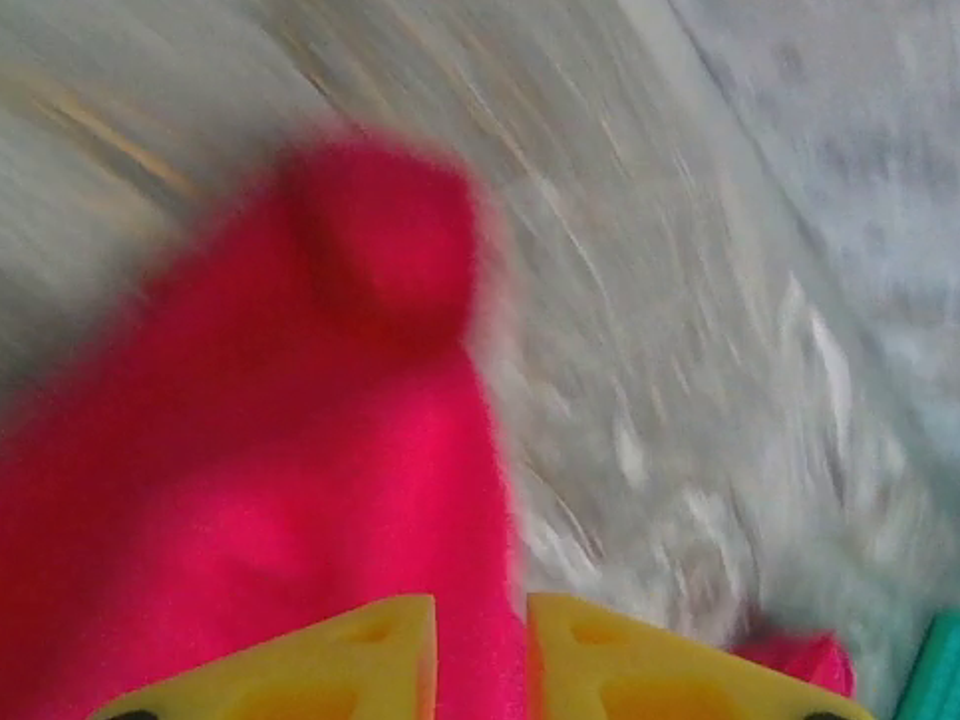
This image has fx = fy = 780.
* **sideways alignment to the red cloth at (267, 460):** Left 4.2 cm.
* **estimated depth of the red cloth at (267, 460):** 15.5 cm.
